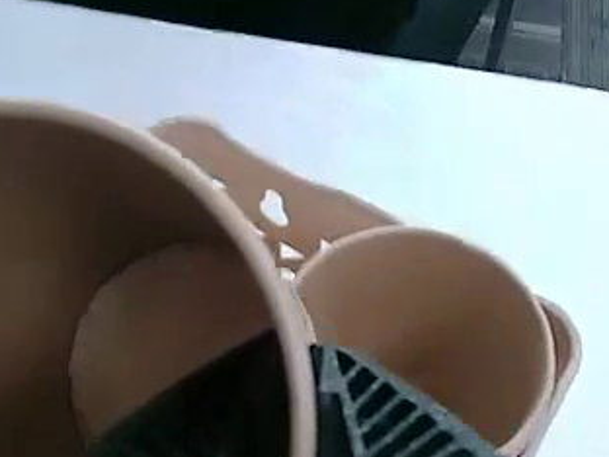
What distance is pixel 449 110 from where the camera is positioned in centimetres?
50.4

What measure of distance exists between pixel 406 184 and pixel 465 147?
0.042 metres

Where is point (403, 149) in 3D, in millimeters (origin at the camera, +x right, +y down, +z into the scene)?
(54, -44, 488)

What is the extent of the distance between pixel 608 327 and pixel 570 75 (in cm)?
114.0

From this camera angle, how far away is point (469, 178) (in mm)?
476

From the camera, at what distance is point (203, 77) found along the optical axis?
1.703ft

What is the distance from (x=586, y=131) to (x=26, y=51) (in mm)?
328

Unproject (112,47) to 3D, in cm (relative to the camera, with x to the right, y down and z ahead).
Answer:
(-11.4, -10.8, 53.3)

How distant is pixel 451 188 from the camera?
0.473 m

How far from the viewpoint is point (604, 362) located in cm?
41.4

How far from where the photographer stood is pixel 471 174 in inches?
18.81

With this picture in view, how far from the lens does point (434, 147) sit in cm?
48.9

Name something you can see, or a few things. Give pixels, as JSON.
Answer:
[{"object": "nested cup", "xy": [426, 321]}]

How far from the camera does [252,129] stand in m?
0.497
